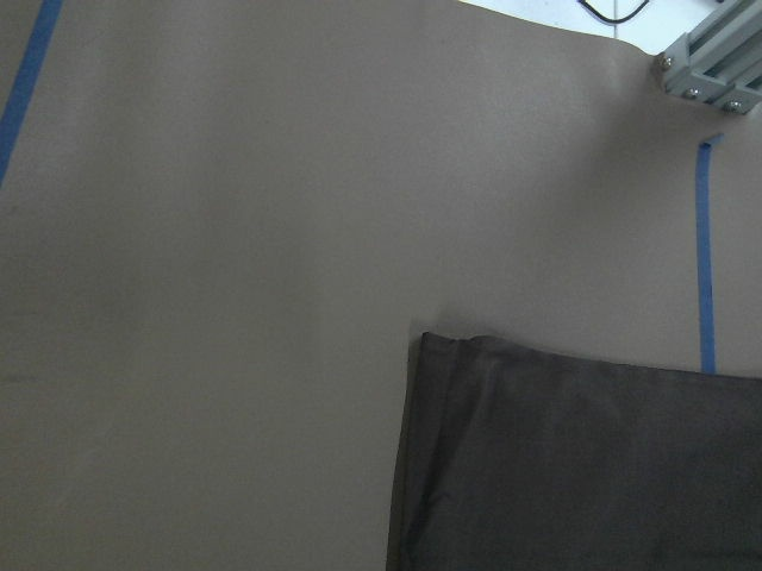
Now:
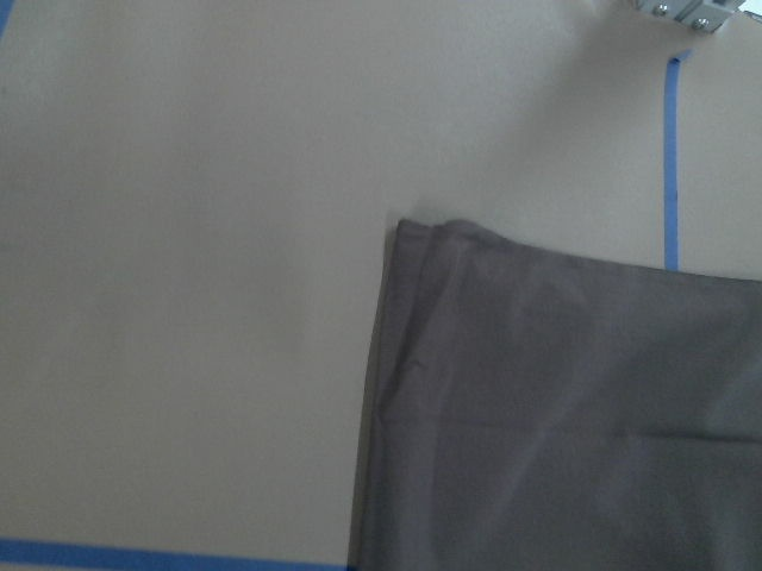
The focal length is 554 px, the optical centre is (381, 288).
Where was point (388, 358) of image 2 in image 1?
[413, 488]
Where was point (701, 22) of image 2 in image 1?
[733, 104]
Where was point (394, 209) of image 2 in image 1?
[418, 318]
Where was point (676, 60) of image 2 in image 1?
[707, 145]
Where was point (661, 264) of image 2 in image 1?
[697, 365]
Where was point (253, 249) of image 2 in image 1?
[268, 373]
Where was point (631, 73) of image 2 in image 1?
[661, 160]
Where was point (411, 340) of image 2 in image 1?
[437, 467]
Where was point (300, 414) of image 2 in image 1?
[320, 556]
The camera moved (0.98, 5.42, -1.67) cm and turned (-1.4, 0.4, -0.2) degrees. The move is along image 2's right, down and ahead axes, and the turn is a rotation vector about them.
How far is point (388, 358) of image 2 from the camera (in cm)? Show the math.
Match in image 1: (413, 488)
Lens distortion: small
Corrected for the turn = (413, 488) rotated by (1.4, -0.4, 0.2) degrees = (408, 473)
Parallax in y = 473 - 358 = 115 px
Pixels from centre = 473 - 288 = 185 px
Depth = (focal length * move down - pixels from centre * move ahead) / parallax = (554 * 5.42 - 185 * (-1.67)) / 115 = (3002.68 - (-308.95)) / 115 = 3311.63 / 115 = 28.8 cm
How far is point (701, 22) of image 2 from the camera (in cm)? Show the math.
Match in image 1: (733, 104)
Lens distortion: small
Corrected for the turn = (733, 104) rotated by (1.4, -0.4, 0.2) degrees = (731, 91)
Parallax in y = 91 - 22 = 69 px
Pixels from centre = 91 - 288 = -197 px
Depth = (focal length * move down - pixels from centre * move ahead) / parallax = (554 * 5.42 - (-197) * (-1.67)) / 69 = (3002.68 - 328.99) / 69 = 2673.69 / 69 = 38.7 cm
